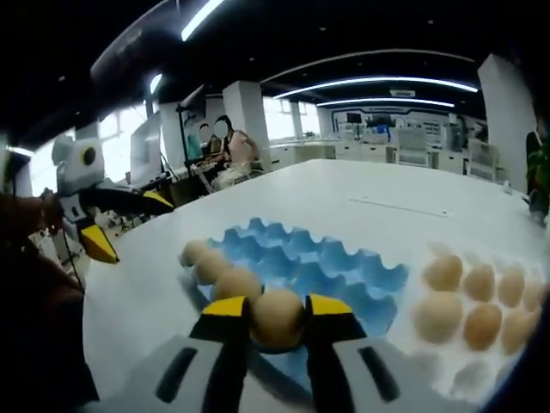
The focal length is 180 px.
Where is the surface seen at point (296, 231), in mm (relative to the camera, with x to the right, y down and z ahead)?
(24, 24, 236)

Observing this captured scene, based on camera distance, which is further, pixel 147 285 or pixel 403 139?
pixel 403 139

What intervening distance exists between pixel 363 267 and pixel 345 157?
2612 millimetres

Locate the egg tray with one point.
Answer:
(344,271)

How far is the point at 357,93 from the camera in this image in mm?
4826

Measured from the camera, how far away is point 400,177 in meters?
0.529

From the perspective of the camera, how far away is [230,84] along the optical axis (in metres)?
3.571

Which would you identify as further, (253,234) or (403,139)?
(403,139)

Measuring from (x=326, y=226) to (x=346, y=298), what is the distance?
181mm

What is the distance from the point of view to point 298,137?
5.602m

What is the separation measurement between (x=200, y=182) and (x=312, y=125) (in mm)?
4975

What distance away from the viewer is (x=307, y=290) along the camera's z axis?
15.5 centimetres

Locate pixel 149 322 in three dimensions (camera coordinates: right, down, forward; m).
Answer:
(-0.148, 0.127, 0.141)

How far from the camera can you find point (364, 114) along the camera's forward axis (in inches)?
209.67

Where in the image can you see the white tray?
[438,366]

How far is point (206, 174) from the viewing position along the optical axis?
2066mm

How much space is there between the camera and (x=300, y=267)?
0.172 meters

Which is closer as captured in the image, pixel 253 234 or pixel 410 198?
pixel 253 234

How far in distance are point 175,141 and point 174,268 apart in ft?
15.076
